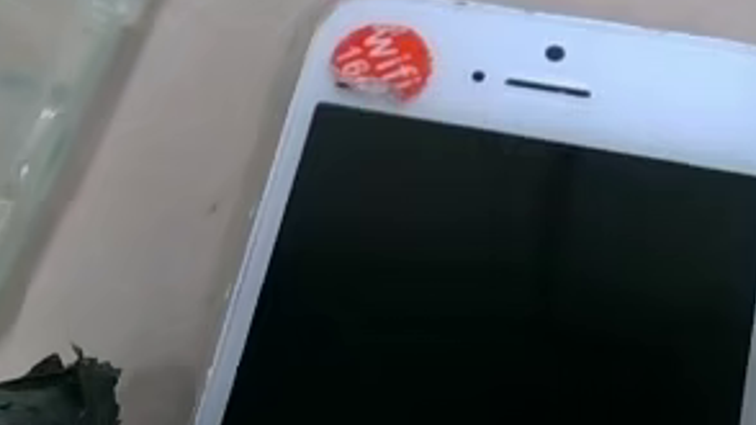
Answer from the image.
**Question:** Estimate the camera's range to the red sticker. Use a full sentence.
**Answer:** The red sticker is at a depth of 117 mm.

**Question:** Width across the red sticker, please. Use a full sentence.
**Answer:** The true width of the red sticker is 11 mm.

